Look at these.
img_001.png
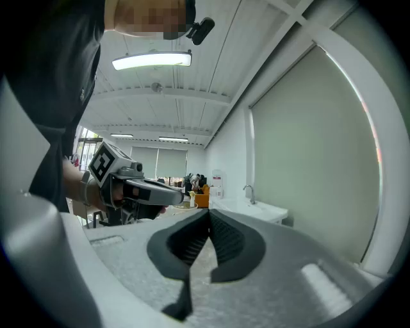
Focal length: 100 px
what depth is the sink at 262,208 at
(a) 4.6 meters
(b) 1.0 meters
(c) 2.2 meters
b
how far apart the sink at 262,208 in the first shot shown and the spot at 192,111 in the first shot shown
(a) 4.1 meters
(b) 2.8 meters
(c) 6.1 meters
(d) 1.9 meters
b
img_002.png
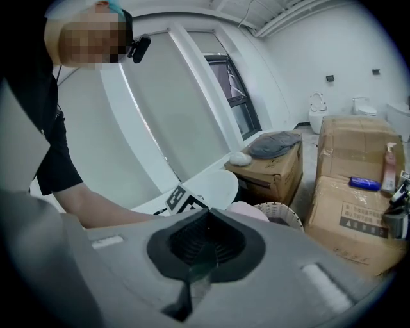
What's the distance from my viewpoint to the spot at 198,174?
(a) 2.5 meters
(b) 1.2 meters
b
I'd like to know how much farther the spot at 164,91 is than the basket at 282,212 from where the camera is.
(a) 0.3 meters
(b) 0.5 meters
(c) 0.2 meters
b
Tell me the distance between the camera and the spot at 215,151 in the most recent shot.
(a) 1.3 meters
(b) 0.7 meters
a
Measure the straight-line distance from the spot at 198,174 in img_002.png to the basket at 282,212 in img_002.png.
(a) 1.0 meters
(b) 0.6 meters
a
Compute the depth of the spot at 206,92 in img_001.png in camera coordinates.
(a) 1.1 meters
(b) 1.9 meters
b
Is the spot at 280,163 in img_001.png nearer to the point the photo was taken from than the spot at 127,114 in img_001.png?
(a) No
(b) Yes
b
